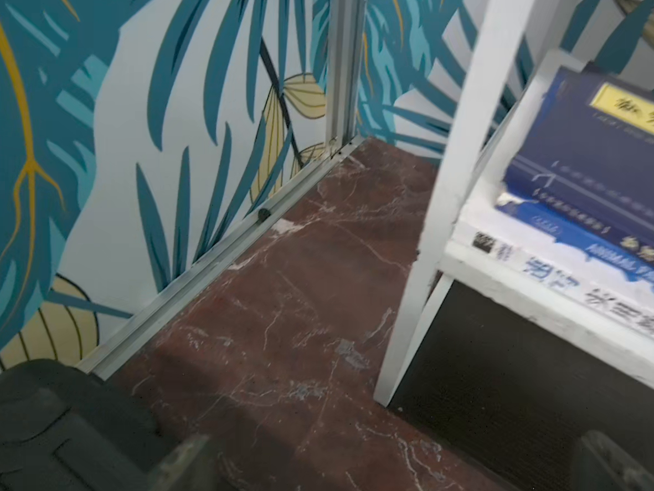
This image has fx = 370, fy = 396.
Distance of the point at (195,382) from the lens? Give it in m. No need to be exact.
~0.30 meters
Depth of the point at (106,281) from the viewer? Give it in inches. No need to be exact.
~14 inches
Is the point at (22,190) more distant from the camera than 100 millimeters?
Yes
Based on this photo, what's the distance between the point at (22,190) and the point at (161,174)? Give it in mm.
~97 millimeters
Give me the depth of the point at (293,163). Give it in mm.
~525 millimeters
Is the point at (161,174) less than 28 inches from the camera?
Yes
